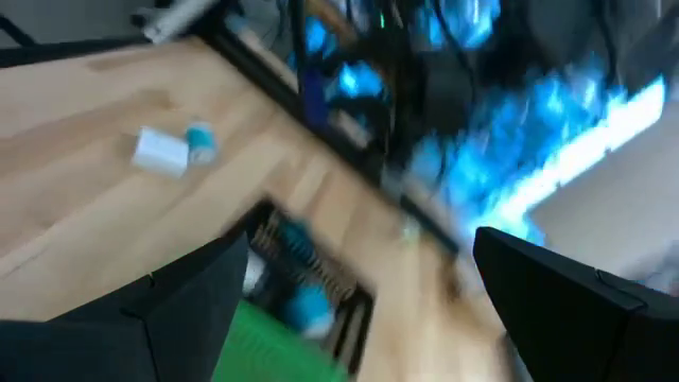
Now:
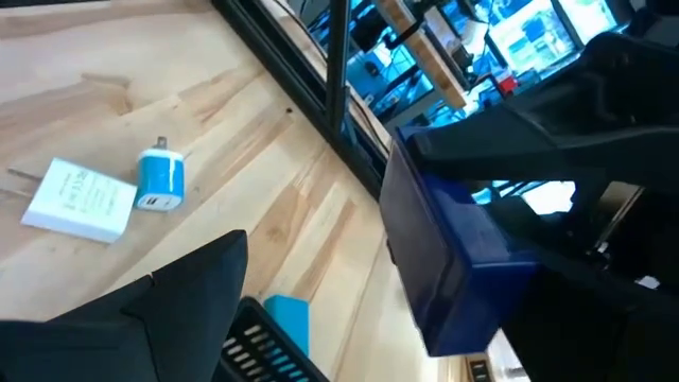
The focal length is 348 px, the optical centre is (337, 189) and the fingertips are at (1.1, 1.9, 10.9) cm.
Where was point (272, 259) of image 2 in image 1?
[279, 197]
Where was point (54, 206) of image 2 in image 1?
[152, 148]
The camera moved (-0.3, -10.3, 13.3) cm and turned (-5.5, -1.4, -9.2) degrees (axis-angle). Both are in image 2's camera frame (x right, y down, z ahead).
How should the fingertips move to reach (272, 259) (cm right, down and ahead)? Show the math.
Same point in image 1: (279, 197)
Lens distortion: small
With the camera's turn undone = (279, 197) rotated by (5.5, 1.4, 9.2) degrees = (290, 155)
Shift in y = 155 - 259 = -104 px
Pixels from centre = 155 - 189 = -34 px
Depth = (focal length * move down - pixels from centre * move ahead) / shift = (348 * (-10.3) - (-34) * 13.3) / (-104) = (-3584.4 - (-452.2)) / (-104) = -3132.2 / (-104) = 30.1 cm
Right of the camera = (x - centre x) * depth / focal length = (272 - 337) * 30.1 / 348 = -5.6 cm
Down from the camera = (y - centre y) * depth / focal length = (259 - 189) * 30.1 / 348 = 6.1 cm
From the fingertips = (right, down, depth) - fingertips = (-5.6, 6.1, 30.1) - (1.1, 1.9, 10.9) = (-6.7, 4.2, 19.2) cm
Would the fingertips close on that exact spot? no
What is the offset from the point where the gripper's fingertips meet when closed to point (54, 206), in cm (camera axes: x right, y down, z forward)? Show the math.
Same point in image 1: (152, 148)
Lens distortion: small
With the camera's turn undone = (152, 148) rotated by (5.5, 1.4, 9.2) degrees = (171, 86)
Shift in y = 86 - 206 = -120 px
Pixels from centre = 86 - 189 = -103 px
Depth = (focal length * move down - pixels from centre * move ahead) / shift = (348 * (-10.3) - (-103) * 13.3) / (-120) = (-3584.4 - (-1369.9)) / (-120) = -2214.5 / (-120) = 18.5 cm
Right of the camera ≈ -15.3 cm
Down from the camera ≈ 0.9 cm
From the fingertips = (right, down, depth) - fingertips = (-15.3, 0.9, 18.5) - (1.1, 1.9, 10.9) = (-16.4, -1.0, 7.6) cm
Would the fingertips close on that exact spot? no
